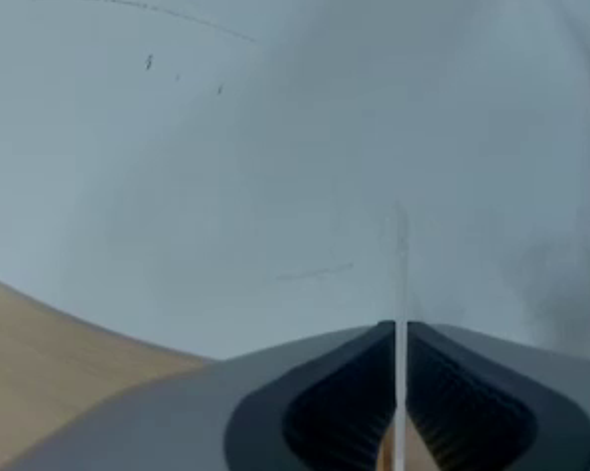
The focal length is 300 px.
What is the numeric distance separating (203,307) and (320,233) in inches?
5.12

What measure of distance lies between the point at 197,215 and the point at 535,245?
352mm

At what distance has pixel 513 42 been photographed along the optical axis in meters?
0.211

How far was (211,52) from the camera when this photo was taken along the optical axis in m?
0.235

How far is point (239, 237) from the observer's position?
10.84 inches

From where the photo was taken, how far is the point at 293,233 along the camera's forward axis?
0.893 ft

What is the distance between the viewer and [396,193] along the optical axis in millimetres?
259

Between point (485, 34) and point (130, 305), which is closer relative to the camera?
point (485, 34)

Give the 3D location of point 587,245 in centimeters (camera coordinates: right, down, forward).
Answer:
(36.2, 3.2, 26.8)

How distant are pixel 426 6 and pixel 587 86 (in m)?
0.234

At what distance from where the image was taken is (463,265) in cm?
27.6

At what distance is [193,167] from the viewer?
26.1 cm

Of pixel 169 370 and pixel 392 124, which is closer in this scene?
pixel 392 124

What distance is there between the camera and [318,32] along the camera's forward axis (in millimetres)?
225

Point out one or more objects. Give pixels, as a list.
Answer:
- card (402, 384)

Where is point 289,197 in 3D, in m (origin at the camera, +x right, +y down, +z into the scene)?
(-0.006, -0.032, 0.264)

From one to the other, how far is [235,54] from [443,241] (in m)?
0.259

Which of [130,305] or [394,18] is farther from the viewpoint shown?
[130,305]
